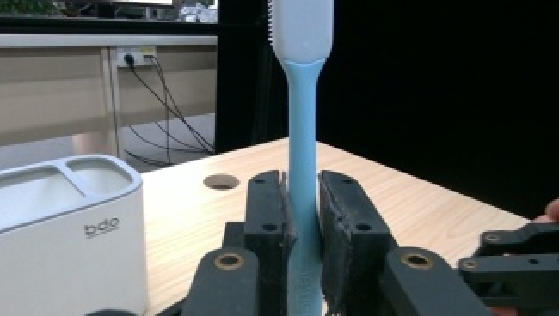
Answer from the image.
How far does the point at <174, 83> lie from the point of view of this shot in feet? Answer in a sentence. The point at <174, 83> is at a depth of 5.7 feet.
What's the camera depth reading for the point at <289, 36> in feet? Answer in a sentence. The range from the camera to the point at <289, 36> is 0.3 feet.
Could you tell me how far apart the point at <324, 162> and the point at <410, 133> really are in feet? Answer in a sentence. Going straight from the point at <324, 162> to the point at <410, 133> covers 2.3 feet.
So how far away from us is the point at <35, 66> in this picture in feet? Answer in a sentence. The point at <35, 66> is at a depth of 4.4 feet.
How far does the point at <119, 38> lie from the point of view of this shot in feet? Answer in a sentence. The distance from the camera to the point at <119, 38> comes out to 4.8 feet.
